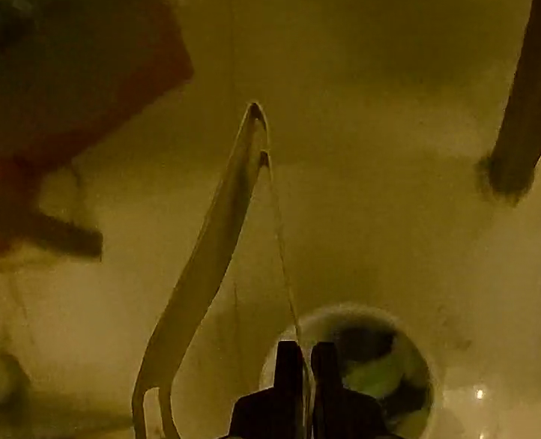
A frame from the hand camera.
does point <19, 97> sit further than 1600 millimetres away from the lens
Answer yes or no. No
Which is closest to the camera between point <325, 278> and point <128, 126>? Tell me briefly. Point <325, 278> is closer to the camera.
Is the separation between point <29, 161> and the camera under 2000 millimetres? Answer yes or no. Yes
